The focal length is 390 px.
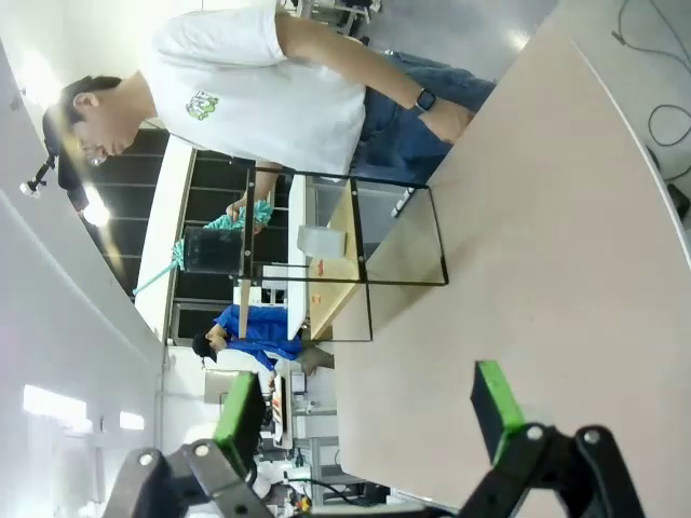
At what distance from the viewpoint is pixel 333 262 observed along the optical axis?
0.733m

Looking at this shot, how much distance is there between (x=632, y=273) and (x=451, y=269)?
1.145 ft

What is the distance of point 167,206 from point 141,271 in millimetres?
1108

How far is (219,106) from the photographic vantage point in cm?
68.1

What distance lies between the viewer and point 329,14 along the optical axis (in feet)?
12.483

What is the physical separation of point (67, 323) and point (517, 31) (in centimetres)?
348.0

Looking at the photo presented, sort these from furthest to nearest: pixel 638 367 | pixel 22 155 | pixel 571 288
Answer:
pixel 22 155
pixel 571 288
pixel 638 367

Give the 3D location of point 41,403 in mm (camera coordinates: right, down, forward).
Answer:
(-2057, 920, 1907)

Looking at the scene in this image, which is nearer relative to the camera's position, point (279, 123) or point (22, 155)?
point (279, 123)

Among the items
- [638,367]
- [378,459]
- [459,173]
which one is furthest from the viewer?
[378,459]

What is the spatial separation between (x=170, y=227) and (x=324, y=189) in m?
4.019

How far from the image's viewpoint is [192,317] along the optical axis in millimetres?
5594

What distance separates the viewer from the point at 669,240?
253 mm

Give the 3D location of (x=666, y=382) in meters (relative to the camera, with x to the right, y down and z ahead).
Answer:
(0.280, 0.101, 0.243)

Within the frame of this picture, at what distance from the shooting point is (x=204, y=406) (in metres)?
5.306

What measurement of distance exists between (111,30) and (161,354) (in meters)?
4.558

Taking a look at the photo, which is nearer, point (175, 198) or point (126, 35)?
point (126, 35)

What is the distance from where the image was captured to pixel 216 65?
2.059 ft

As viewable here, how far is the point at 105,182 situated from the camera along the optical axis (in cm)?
530.7

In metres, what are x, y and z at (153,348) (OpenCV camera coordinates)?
(-2.766, 1.167, 5.010)

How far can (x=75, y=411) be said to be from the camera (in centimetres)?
241.1

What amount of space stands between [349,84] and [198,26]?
0.315 metres

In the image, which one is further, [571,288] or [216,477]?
[571,288]
